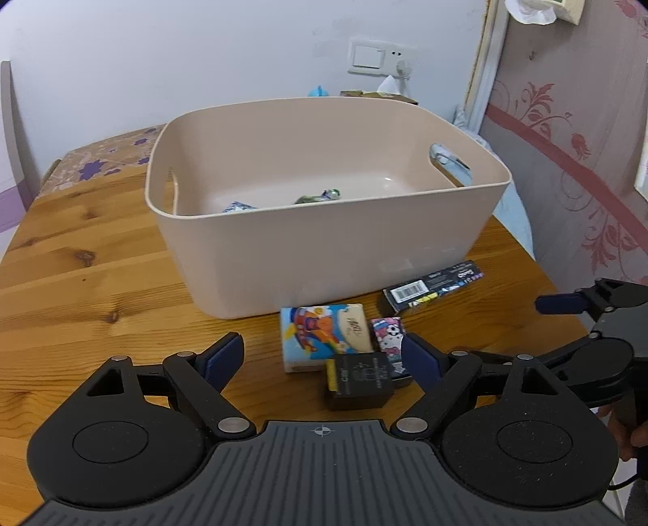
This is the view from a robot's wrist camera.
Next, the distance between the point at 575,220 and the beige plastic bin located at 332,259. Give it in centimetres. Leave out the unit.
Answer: 69.1
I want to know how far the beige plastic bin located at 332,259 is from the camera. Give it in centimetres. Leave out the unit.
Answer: 20.3
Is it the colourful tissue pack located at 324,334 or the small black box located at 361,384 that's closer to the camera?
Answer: small black box
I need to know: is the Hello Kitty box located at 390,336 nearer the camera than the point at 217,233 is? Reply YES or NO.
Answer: NO.
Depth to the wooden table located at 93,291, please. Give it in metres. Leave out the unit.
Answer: 0.245
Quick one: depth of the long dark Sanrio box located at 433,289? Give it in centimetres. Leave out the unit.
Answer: 25.4
